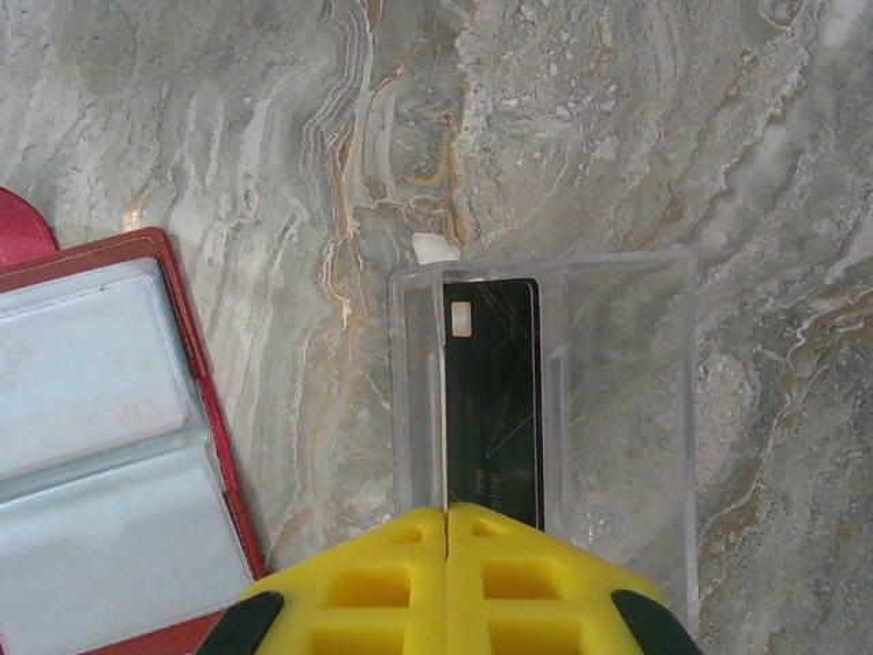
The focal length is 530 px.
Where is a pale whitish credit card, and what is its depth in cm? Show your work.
Pixel: (92, 381)
Edges: (57, 281), (100, 449)
Span in the image = sqrt((100 - 57)^2 + (449 - 281)^2) = 173 px
True span: about 6.2 cm
Distance from the camera = focal length * true span / span in the image = 530 * 6.2 / 173 = 19.0 cm
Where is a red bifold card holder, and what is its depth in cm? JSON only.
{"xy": [128, 546], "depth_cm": 19.6}
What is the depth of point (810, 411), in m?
0.201
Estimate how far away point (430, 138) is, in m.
0.195
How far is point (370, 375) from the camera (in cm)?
19.9
